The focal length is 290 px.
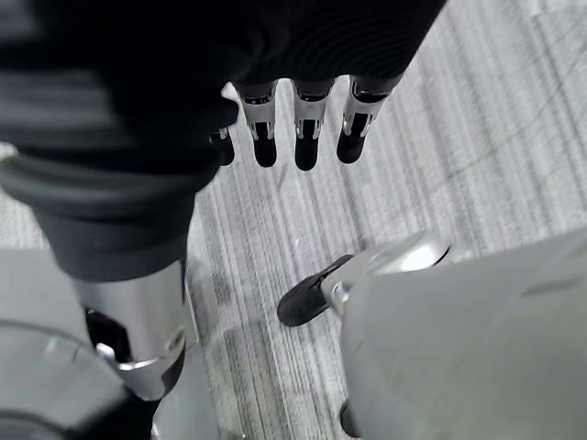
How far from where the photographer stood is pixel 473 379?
8.7 centimetres

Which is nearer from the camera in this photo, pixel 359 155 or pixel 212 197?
pixel 359 155

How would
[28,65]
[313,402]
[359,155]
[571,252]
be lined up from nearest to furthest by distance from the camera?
[28,65], [571,252], [359,155], [313,402]

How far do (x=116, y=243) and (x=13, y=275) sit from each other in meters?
0.267

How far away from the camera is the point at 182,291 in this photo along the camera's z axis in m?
0.084

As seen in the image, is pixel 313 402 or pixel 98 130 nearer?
pixel 98 130

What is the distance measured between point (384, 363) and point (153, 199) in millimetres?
105

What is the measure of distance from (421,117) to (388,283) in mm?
522

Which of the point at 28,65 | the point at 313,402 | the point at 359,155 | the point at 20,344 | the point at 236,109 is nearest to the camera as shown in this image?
the point at 28,65

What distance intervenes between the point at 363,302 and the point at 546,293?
3.19 inches

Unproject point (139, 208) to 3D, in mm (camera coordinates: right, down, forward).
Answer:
(-29, -5, 61)

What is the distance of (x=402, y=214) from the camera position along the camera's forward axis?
1.788 feet

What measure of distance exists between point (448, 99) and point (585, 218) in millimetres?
322

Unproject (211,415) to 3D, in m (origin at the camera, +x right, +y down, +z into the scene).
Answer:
(-0.114, 0.306, 0.485)

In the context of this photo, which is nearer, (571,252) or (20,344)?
(571,252)

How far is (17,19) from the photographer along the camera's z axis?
0.145 feet

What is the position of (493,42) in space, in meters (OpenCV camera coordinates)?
(0.409, -0.364, 0.548)

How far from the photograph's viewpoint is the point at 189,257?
1.880ft

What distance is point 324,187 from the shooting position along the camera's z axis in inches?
21.98

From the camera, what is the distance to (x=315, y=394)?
0.528m

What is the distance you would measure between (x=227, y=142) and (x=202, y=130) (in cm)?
9.2

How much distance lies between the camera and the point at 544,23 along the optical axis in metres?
0.538

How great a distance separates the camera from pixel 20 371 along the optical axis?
23.4 centimetres
